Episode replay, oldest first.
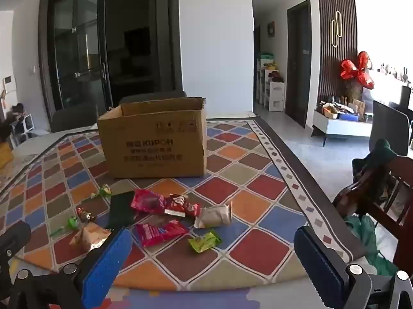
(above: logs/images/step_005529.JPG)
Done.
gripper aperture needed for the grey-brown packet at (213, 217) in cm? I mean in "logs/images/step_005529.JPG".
3.3
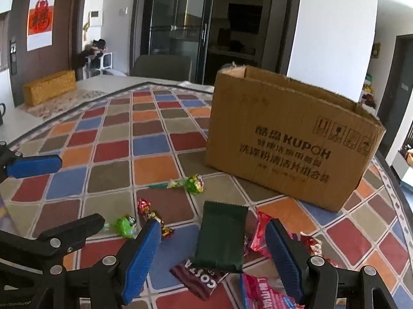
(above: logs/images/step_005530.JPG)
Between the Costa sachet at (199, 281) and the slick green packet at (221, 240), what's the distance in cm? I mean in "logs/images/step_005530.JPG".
4.7
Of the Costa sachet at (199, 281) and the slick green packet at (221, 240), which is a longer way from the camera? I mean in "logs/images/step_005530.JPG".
slick green packet
